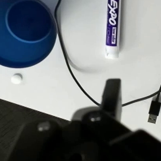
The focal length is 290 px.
Prompt: What is the depth value of the marker at pixel (114, 10) (inches)?
Response: The marker at pixel (114, 10) sits about 14.5 inches away.

Prompt: Point (3, 46) or point (96, 75), farther from camera?
Response: Looks like point (96, 75).

Prompt: Point (112, 70) closer than 28 inches to the lens? (yes/no)
Response: yes

Prompt: Give an estimate of the distance between the marker at pixel (114, 10) and point (3, 46). (Unit: inches)
Response: It comes to 5.5 inches.

Prompt: From the camera's point of view, which is nearer: point (31, 144) or point (82, 75)?
Response: point (31, 144)

Prompt: Depth estimate for point (24, 90), please. (Unit: inches)
Response: Somewhere near 16.1 inches.

